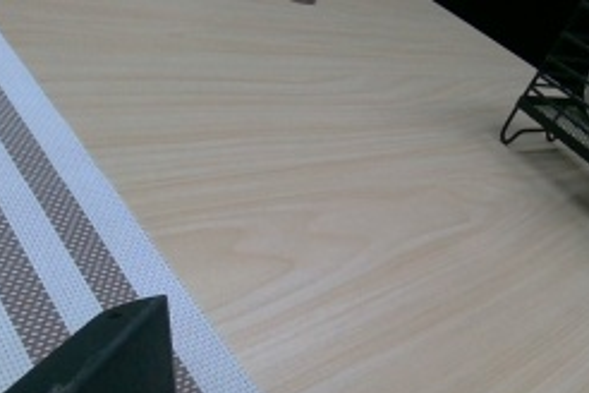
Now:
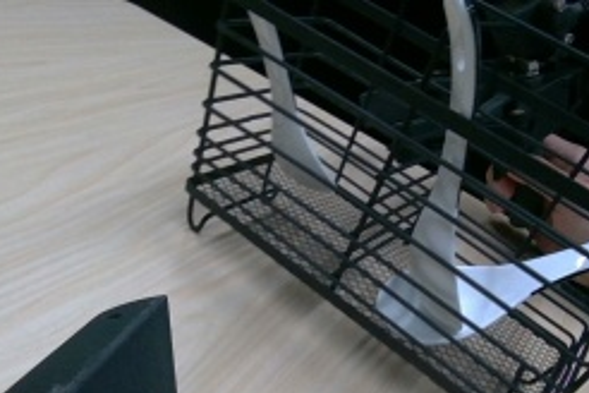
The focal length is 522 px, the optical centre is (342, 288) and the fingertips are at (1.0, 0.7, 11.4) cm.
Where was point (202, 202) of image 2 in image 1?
[530, 116]
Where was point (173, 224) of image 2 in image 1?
[489, 134]
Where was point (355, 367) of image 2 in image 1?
out of view
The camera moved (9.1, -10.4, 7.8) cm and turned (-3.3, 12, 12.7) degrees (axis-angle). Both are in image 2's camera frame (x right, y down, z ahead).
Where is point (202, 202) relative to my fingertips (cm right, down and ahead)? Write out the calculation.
Match in image 1: (530, 116)
Lens distortion: small
With the camera's turn undone = (530, 116) rotated by (3.3, -12, -12.7) degrees = (373, 66)
Disparity in x = 373 - 202 = 171 px
Pixels from centre = 373 - 342 = 31 px
Depth = (focal length * move right - pixels from centre * move ahead) / disparity = (522 * 9.1 - 31 * 7.8) / 171 = (4750.2 - 241.8) / 171 = 4508.4 / 171 = 26.4 cm
Right of the camera = (x - centre x) * depth / focal length = (202 - 342) * 26.4 / 522 = -7.1 cm
Down from the camera = (y - centre y) * depth / focal length = (202 - 288) * 26.4 / 522 = -4.3 cm
Offset = (right, down, depth) - fingertips = (-7.1, -4.3, 26.4) - (1.0, 0.7, 11.4) = (-8.1, -5.0, 15.0) cm
Between the fingers? no
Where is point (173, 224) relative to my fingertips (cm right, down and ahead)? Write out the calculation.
Match in image 1: (489, 134)
Lens distortion: small
With the camera's turn undone = (489, 134) rotated by (3.3, -12, -12.7) degrees = (339, 89)
Disparity in x = 339 - 173 = 166 px
Pixels from centre = 339 - 342 = -3 px
Depth = (focal length * move right - pixels from centre * move ahead) / disparity = (522 * 9.1 - (-3) * 7.8) / 166 = (4750.2 - (-23.4)) / 166 = 4773.6 / 166 = 28.8 cm
Right of the camera = (x - centre x) * depth / focal length = (173 - 342) * 28.8 / 522 = -9.3 cm
Down from the camera = (y - centre y) * depth / focal length = (224 - 288) * 28.8 / 522 = -3.5 cm
Offset = (right, down, depth) - fingertips = (-9.3, -3.5, 28.8) - (1.0, 0.7, 11.4) = (-10.3, -4.2, 17.4) cm
Between the fingers? no
